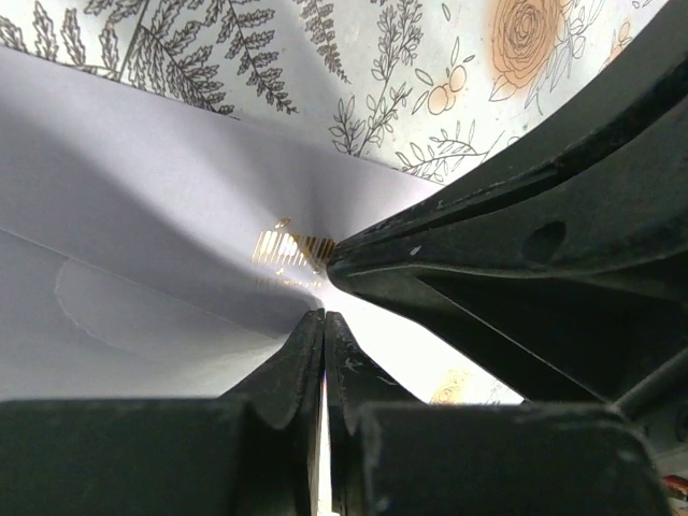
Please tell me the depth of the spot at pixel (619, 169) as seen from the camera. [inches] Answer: I'd estimate 2.5 in.
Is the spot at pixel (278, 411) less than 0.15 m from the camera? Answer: yes
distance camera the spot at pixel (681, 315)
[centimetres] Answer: 7.1 cm from the camera.
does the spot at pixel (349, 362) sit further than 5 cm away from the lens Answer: yes
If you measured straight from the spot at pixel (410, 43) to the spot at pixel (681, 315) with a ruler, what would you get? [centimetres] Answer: Estimated: 10.0 cm.
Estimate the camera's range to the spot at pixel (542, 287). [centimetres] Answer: That's 9.6 cm.
